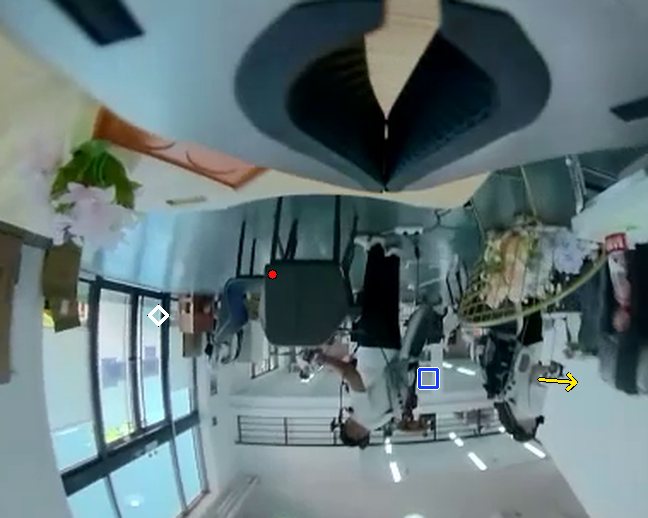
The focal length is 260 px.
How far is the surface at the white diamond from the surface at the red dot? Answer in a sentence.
As the crow flies, the surface at the white diamond to the surface at the red dot is 4.26 m.

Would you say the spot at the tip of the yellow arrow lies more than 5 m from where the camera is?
no

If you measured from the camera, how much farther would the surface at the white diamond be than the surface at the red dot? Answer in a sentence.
Compared with the surface at the red dot, the surface at the white diamond is farther from the lens by 3.11 m.

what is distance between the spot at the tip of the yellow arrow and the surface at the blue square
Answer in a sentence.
Measured point to point, the spot at the tip of the yellow arrow and the surface at the blue square are 4.15 m apart.

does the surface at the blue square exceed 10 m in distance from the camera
no

